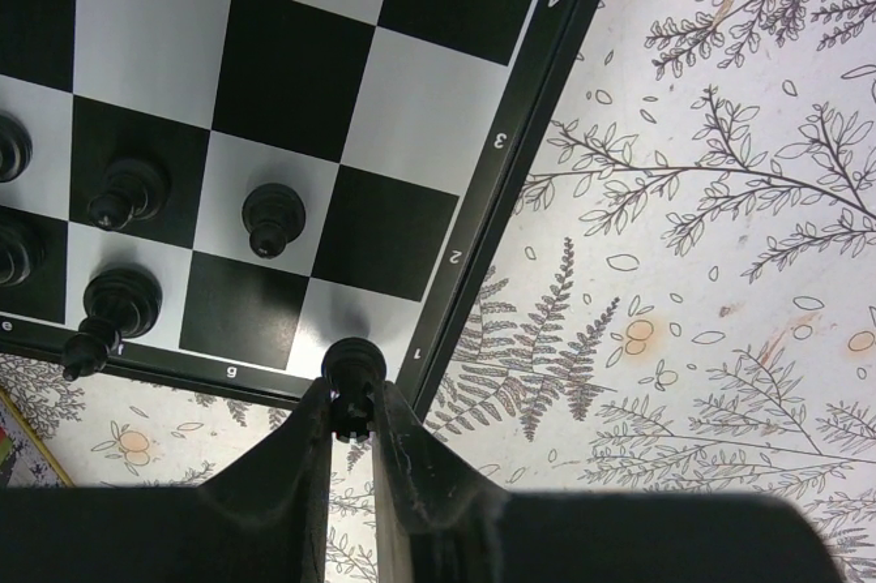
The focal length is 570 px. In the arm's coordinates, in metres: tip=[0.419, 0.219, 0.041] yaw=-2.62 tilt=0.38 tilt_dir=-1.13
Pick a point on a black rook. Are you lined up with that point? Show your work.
Black rook: at (353, 372)
Where the gripper would land: (353, 351)
Gap right in the picture ~ -0.001 m
Gap up in the picture ~ 0.005 m (measured parallel to the ground, though from here the point appears below the landing spot)
Picture right, in the arm's axes = (cos(yaw), sin(yaw)) = (cos(-2.62), sin(-2.62)) = (-0.867, -0.498)
Picture up, in the arm's axes = (-sin(yaw), cos(yaw)) = (0.498, -0.867)
Move = gap right * picture right + gap up * picture up = -0.001 * (-0.867, -0.498) + 0.005 * (0.498, -0.867) = (0.003, -0.004) m
Target = tip + move = (0.419, 0.219) + (0.003, -0.004) = (0.422, 0.215) m
Length of the move = sqrt(0.003**2 + (-0.004)**2) = 0.005 m
Lined up (within 0.02 m)? 0.005 < 0.02, so yes
